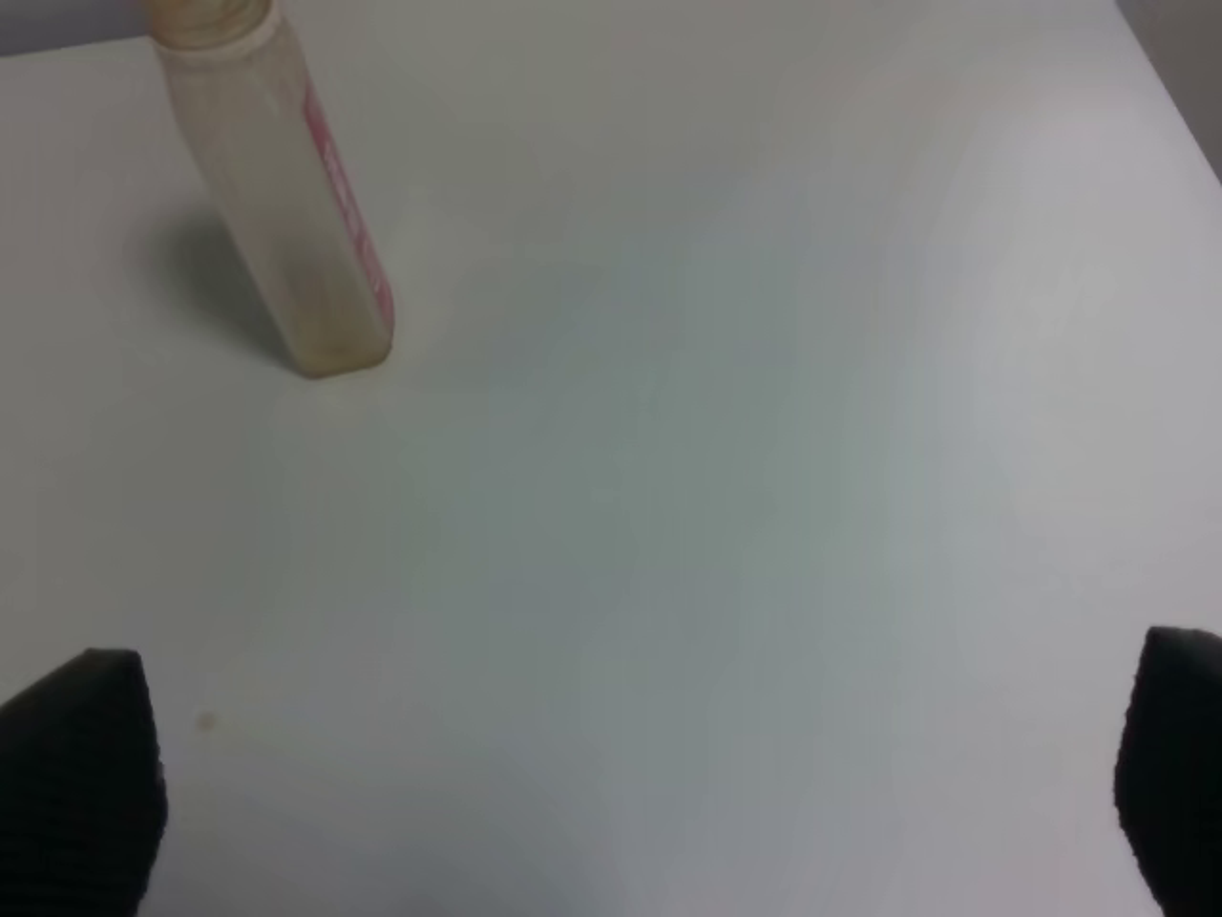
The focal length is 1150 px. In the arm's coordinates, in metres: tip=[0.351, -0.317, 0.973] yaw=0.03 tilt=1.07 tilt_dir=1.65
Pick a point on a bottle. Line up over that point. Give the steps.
Bottle: pixel (243, 96)
Going straight down, the gripper lands: below the picture
Error right in the picture ≈ -0.112 m
Error up in the picture ≈ 0.239 m
Picture right, in the arm's axes = (cos(yaw), sin(yaw)) = (cos(0.03), sin(0.03)) = (1.000, 0.030)
Picture up, in the arm's axes = (-sin(yaw), cos(yaw)) = (-0.030, 1.000)
Move = error right * picture right + error up * picture up = -0.112 * (1.000, 0.030) + 0.239 * (-0.030, 1.000) = (-0.119, 0.236) m
New position = tip + move = (0.351, -0.317) + (-0.119, 0.236) = (0.232, -0.081) m
Length of the move = sqrt((-0.119)^2 + 0.236^2) = 0.264 m
Lined up before the move (within 0.02 m)? 0.264 >= 0.02, so no
